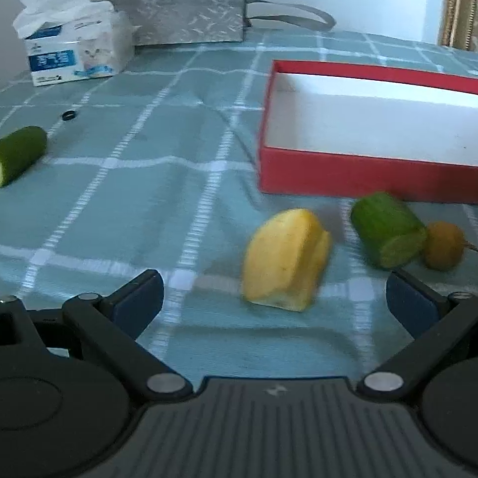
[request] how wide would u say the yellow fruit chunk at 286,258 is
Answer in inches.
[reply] Roughly 1.5 inches.
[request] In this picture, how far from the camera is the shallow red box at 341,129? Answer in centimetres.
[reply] 31.4 centimetres.
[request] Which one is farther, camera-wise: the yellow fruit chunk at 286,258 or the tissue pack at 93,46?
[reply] The tissue pack is farther.
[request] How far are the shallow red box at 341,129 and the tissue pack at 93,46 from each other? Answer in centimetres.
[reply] Around 31.9 centimetres.
